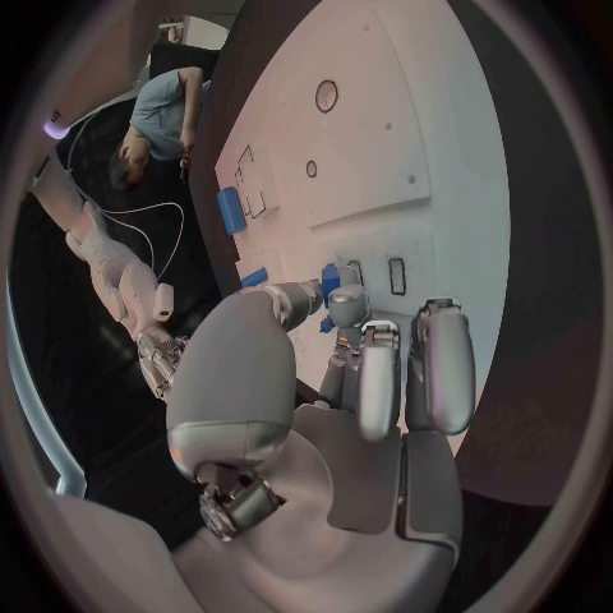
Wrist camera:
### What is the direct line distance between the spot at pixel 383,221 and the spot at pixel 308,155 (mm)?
~80 mm

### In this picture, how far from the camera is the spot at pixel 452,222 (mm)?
That's 81 mm.

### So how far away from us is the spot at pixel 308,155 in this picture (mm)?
It's 130 mm away.

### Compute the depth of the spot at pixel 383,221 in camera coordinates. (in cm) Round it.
Roughly 11 cm.

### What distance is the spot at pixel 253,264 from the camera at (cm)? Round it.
Around 26 cm.

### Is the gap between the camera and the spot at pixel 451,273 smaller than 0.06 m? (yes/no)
no

